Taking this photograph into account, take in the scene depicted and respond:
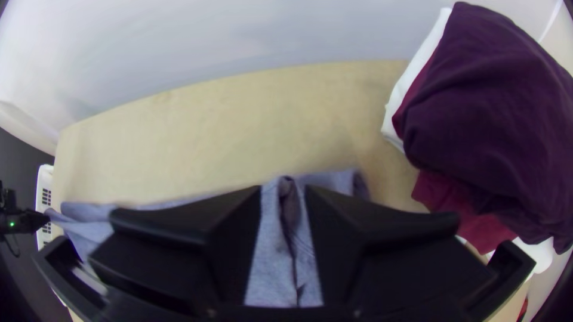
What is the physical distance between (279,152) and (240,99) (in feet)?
0.285

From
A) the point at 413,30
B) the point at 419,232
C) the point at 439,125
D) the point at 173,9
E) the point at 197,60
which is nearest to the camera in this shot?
the point at 419,232

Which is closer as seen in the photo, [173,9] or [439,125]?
[439,125]

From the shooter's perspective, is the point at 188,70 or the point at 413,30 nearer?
the point at 413,30

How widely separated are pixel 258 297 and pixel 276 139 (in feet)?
0.572

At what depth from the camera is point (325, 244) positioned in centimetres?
6.9

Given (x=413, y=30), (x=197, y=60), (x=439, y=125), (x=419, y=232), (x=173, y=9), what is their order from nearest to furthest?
1. (x=419, y=232)
2. (x=439, y=125)
3. (x=173, y=9)
4. (x=413, y=30)
5. (x=197, y=60)

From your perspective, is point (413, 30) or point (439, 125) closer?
point (439, 125)

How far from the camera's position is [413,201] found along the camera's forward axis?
17.6 cm

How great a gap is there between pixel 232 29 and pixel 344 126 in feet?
0.735

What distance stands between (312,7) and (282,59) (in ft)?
0.387

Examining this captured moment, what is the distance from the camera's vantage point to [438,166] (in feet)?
0.275

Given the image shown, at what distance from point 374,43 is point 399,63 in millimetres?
98

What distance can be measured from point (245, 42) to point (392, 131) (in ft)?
0.861

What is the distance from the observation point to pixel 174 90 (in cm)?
28.3

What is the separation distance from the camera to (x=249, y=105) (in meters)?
0.247

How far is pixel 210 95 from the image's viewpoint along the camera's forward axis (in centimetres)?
26.4

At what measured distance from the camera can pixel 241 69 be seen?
1.192ft

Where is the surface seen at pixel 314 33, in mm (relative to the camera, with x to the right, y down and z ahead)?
(45, -167, 297)

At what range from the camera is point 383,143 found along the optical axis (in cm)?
20.4

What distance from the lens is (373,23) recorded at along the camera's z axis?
0.890ft

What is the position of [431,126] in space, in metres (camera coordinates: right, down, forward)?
(0.073, -0.005, 0.085)

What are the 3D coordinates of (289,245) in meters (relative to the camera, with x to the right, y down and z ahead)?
(0.002, 0.104, 0.177)
